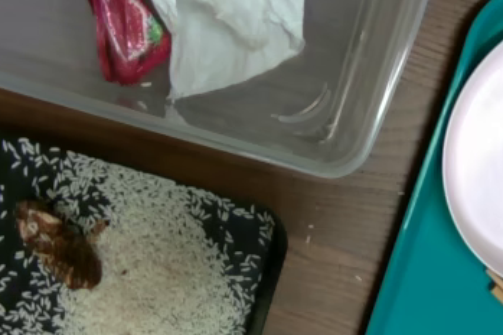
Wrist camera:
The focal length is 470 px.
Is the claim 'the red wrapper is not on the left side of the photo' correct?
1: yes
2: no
2
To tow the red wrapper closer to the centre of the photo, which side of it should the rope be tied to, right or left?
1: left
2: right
2
